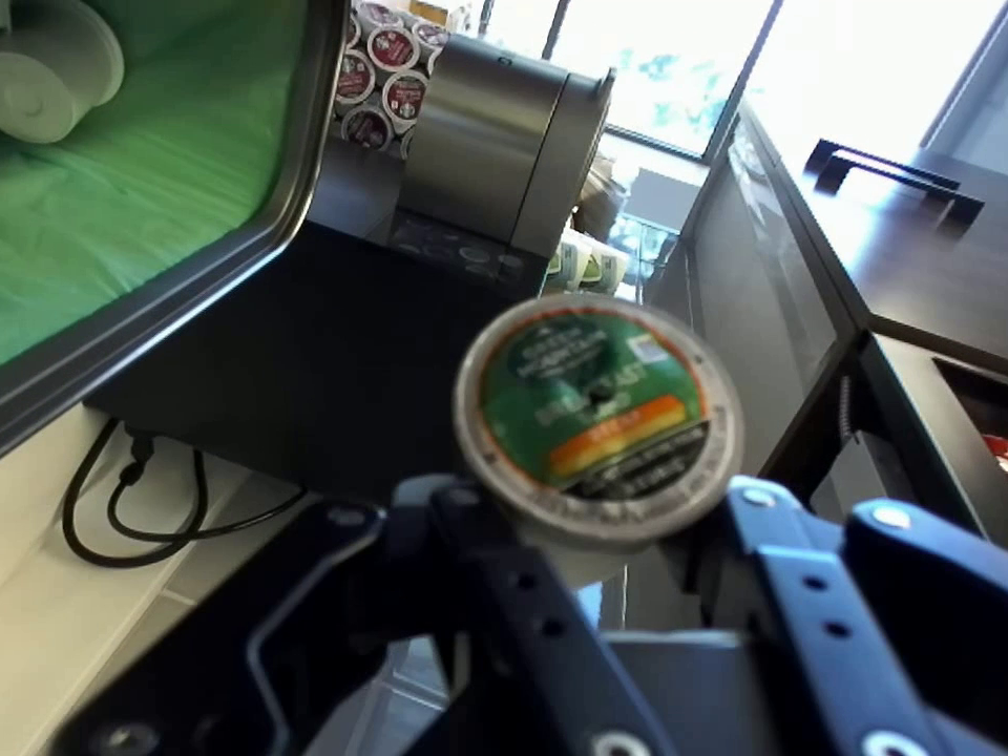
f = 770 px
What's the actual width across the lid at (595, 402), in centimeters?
4.9 centimeters
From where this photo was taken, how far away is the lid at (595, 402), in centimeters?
13.1 centimeters
